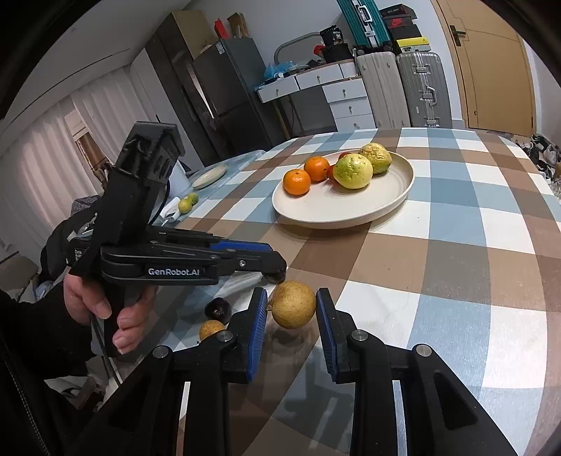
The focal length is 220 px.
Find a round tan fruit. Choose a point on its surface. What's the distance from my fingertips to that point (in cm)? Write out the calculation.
Where the fingertips would meet: at (292, 302), depth ≈ 12.9 cm
Round tan fruit: at (293, 304), depth ≈ 11.2 cm
Ahead = object depth − fingertip depth = 11.2 − 12.9 = -1.7 cm
Right of the fingertips ≈ 0.0 cm
Down from the fingertips ≈ -0.4 cm
Distance = √(ahead² + right² + down²) = √((-1.7)² + 0.0² + (-0.4)²) = 1.7 cm
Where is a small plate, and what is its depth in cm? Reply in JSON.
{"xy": [209, 175], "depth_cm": 96.3}
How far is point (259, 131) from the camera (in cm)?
198.1
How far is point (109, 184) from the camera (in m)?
0.101
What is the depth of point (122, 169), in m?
0.103
